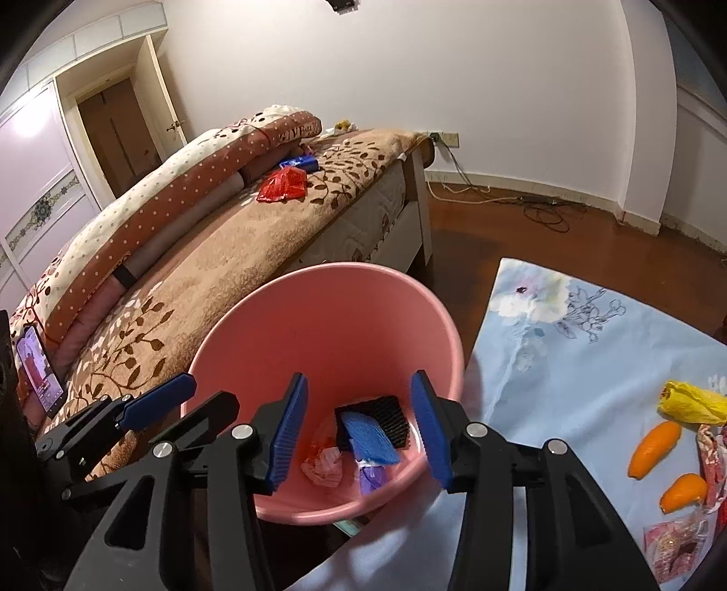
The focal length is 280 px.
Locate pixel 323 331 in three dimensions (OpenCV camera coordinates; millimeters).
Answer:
(-42, 25, 302)

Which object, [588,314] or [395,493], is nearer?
[395,493]

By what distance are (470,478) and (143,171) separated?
389.8 cm

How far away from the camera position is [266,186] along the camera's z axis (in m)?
0.470

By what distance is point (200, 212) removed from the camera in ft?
1.582

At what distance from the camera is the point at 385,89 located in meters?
1.236

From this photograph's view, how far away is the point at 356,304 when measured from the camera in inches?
10.82

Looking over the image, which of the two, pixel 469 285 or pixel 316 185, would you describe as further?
pixel 469 285

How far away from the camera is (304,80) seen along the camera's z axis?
1.349 meters

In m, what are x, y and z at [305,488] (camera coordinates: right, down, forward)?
(-0.068, 0.216, 0.282)

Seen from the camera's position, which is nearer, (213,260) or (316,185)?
(213,260)

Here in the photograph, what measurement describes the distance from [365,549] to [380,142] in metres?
0.780

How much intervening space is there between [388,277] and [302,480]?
0.861 ft

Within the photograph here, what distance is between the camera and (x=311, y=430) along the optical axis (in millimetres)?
347

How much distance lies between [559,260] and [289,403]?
118.6 cm

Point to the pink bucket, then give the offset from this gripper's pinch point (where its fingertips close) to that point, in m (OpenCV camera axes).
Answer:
(317, 290), offset (-0.045, -0.054, 0.148)

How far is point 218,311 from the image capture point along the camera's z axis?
0.319 metres

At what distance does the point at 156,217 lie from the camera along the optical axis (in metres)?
0.390
